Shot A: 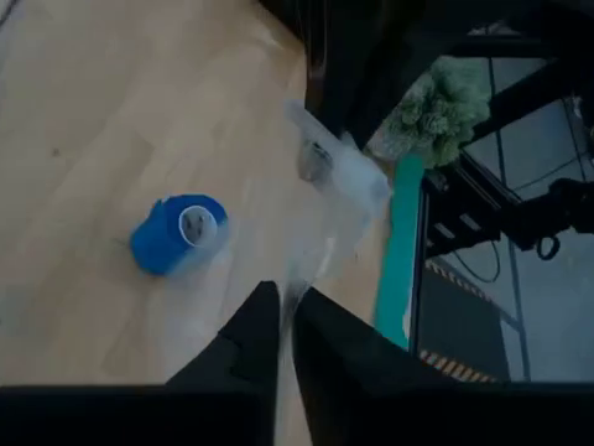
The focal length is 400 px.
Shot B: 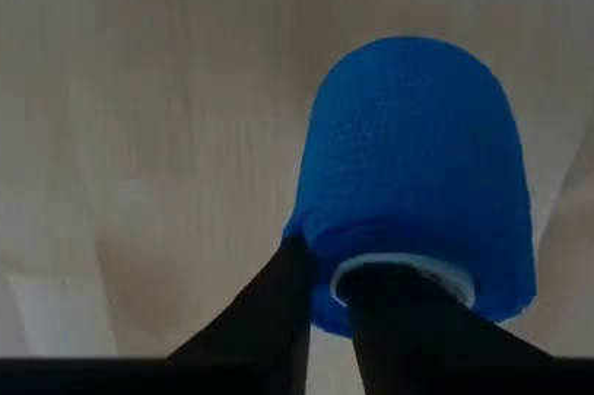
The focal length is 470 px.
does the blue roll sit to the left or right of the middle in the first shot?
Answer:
left
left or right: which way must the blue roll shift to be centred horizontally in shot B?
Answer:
left
